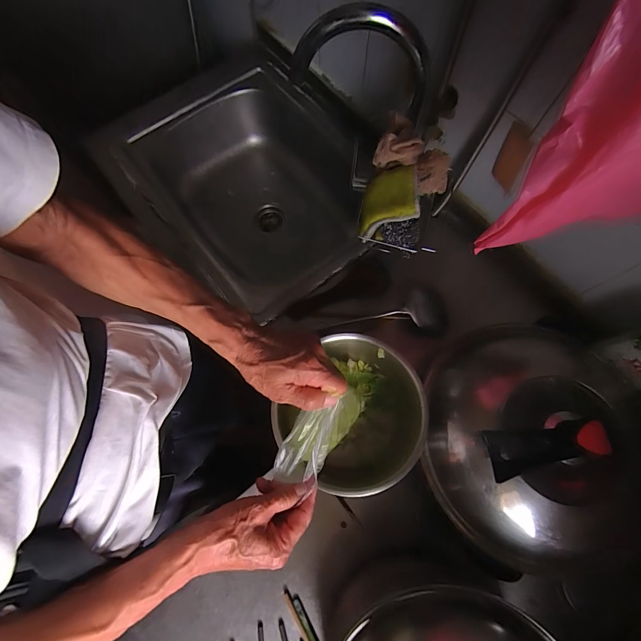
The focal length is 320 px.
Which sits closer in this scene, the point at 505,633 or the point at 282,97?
the point at 505,633

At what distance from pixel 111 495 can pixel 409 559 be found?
1.406ft

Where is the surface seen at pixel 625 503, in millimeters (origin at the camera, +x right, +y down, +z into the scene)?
(388, 233, 409)

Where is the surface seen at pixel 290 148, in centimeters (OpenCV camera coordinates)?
(-8.1, -46.6, 87.1)

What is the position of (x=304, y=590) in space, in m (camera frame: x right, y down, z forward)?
(-0.025, 0.415, 0.493)

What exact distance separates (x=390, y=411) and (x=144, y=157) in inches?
31.52

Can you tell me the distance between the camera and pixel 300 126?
82.3 cm

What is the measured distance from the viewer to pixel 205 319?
0.351m

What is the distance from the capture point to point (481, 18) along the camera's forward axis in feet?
1.485

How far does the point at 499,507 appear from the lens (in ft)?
1.361

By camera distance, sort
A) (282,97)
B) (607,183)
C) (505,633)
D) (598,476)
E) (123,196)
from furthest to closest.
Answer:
(282,97)
(123,196)
(598,476)
(505,633)
(607,183)

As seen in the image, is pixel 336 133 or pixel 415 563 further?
pixel 336 133

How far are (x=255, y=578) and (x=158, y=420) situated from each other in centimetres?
34.3

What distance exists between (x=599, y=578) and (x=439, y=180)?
0.646 m

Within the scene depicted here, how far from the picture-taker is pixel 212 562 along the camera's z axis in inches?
12.24

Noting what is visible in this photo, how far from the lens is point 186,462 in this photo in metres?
0.424

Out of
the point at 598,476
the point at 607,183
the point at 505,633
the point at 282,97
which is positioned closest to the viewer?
the point at 607,183

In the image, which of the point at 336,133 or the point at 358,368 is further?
the point at 336,133

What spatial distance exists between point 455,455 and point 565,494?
0.142 meters

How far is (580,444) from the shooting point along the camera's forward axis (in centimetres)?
36.7

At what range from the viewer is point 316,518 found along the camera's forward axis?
1.826 ft

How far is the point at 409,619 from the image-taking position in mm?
341

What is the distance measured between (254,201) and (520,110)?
2.140ft
